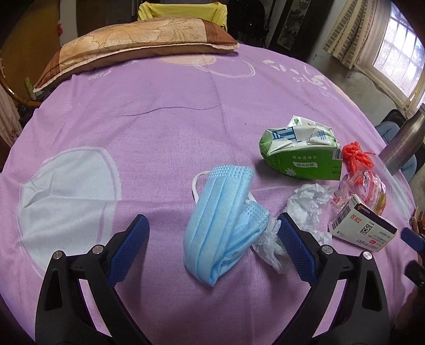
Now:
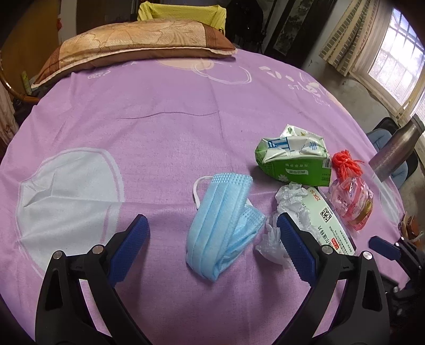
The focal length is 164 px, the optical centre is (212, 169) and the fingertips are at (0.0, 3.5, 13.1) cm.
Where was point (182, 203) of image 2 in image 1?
[181, 201]
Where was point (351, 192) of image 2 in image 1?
[364, 186]
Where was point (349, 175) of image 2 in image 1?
[359, 168]
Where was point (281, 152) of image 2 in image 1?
[287, 143]
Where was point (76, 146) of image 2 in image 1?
[75, 146]
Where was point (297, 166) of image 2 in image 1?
[305, 158]
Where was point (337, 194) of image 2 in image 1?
[348, 190]
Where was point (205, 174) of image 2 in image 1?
[206, 169]
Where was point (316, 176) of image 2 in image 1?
[326, 169]
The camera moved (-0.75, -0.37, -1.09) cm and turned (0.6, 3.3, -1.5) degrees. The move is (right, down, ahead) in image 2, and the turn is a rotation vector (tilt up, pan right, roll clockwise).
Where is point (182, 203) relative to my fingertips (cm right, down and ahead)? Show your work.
Same point in image 1: (181, 201)
Lens distortion: small
With the camera's turn undone = (181, 201) rotated by (-0.6, -3.3, 1.5) degrees = (170, 202)
Shift in x = 170 - 182 = -12 px
Pixels from centre = 170 - 212 = -42 px
Depth = (focal length * move right - pixels from centre * move ahead) / shift = (164 * (-0.75) - (-42) * (-1.09)) / (-12) = (-123 - 45.78) / (-12) = -168.78 / (-12) = 14.1 cm
Right of the camera: about -2.7 cm
Down from the camera: about 3.1 cm
Offset = (right, down, depth) - fingertips = (-2.7, 3.1, 14.1) - (0.0, 3.5, 13.1) = (-2.7, -0.4, 1.0) cm
Is that point where the fingertips would close? maybe
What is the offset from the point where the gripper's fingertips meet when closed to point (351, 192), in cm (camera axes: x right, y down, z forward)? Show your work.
Same point in image 1: (364, 186)
Lens distortion: too large to triangulate
Depth: about 14.8 cm
Right of the camera: about 17.3 cm
Down from the camera: about 2.9 cm
Offset = (right, down, depth) - fingertips = (17.3, 2.9, 14.8) - (0.0, 3.5, 13.1) = (17.3, -0.6, 1.7) cm
Is that point where the fingertips would close? no
